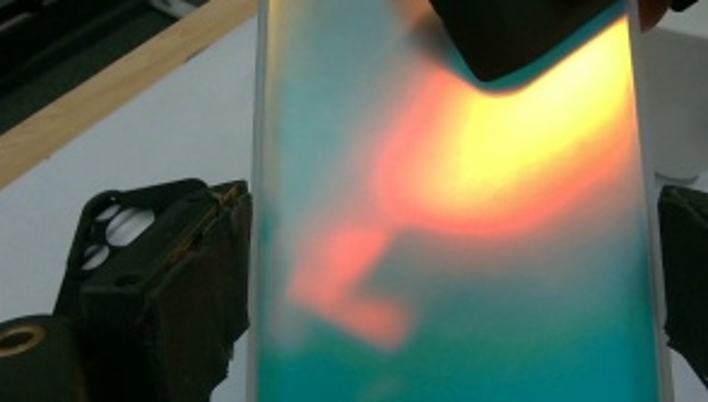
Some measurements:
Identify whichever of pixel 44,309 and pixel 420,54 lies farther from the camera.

pixel 44,309

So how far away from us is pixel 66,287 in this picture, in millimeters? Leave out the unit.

294

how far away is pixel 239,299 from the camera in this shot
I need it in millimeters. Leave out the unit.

93

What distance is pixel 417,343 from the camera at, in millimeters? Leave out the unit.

91

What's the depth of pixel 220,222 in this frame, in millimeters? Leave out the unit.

85

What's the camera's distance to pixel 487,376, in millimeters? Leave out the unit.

88

